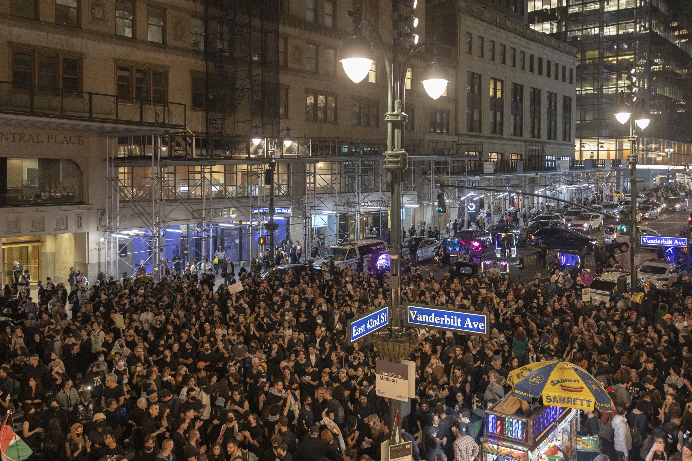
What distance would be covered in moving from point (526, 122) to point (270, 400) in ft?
208

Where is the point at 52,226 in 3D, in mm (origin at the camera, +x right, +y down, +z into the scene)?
(-12846, -186, 29531)

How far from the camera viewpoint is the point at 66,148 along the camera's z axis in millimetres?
29950

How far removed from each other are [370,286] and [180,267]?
12682 millimetres

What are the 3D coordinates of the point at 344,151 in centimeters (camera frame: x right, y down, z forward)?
(-11, -522, 4454)

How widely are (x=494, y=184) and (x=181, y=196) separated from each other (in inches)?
1447

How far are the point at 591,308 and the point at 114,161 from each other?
865 inches

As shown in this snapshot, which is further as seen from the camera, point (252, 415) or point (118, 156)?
point (118, 156)

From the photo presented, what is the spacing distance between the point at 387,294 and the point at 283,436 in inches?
523

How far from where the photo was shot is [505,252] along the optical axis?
3658 cm

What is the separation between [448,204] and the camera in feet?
184

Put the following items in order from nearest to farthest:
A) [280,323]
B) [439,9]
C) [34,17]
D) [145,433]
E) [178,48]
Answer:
[145,433] → [280,323] → [34,17] → [178,48] → [439,9]

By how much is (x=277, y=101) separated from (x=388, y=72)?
31170 millimetres

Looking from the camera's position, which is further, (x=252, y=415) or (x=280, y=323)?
(x=280, y=323)

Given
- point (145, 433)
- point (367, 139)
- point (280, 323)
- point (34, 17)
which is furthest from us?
point (367, 139)

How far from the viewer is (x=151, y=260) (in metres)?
33.5

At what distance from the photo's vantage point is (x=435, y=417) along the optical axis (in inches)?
435

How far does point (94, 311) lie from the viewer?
2087cm

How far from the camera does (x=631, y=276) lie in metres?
23.4

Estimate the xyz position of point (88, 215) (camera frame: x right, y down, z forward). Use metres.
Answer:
(-11.70, -0.68, 30.61)

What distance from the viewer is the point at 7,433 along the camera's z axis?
9623 mm

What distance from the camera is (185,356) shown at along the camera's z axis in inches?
588

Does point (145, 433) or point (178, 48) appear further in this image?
point (178, 48)
